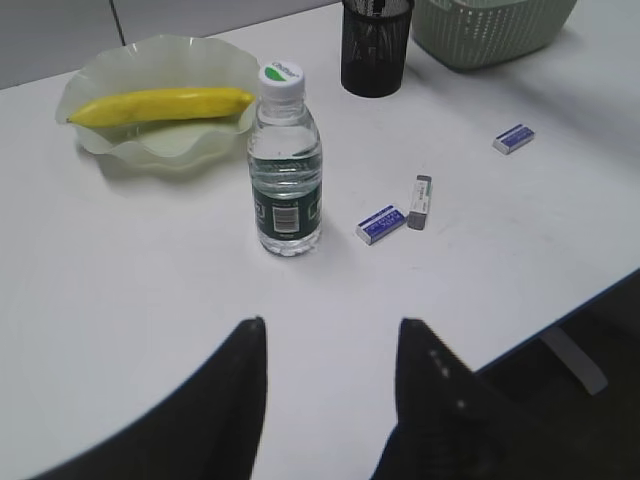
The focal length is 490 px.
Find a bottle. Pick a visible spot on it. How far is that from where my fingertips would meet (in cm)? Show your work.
Where the fingertips would meet: pixel (331, 367), depth ≈ 12.0 cm
Bottle: pixel (284, 170), depth ≈ 36.4 cm
Ahead = object depth - fingertip depth = 36.4 - 12.0 = 24.4 cm
Right of the fingertips ≈ -2.9 cm
Down from the fingertips ≈ -7.3 cm
Straight-line distance = √(ahead² + right² + down²) = √(24.4² + (-2.9)² + (-7.3)²) = 25.6 cm
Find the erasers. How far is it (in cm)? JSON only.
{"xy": [382, 224], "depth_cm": 45.4}
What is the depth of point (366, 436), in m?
0.341
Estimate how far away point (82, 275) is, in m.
0.425
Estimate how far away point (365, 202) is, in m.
0.486
